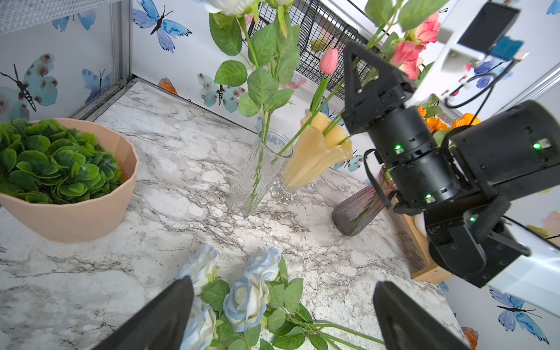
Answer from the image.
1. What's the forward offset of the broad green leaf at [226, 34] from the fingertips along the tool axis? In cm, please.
23.0 cm
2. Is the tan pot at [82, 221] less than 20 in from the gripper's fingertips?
yes
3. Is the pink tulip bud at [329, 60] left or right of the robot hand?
right
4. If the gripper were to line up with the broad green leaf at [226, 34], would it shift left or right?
left
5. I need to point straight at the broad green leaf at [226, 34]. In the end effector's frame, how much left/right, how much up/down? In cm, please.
6.9 cm to the left, 12.7 cm up
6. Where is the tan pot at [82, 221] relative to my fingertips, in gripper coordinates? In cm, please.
25.2 cm to the left, 6.9 cm down, 13.5 cm forward
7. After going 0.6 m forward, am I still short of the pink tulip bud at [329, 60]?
no
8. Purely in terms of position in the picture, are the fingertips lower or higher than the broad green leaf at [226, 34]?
lower
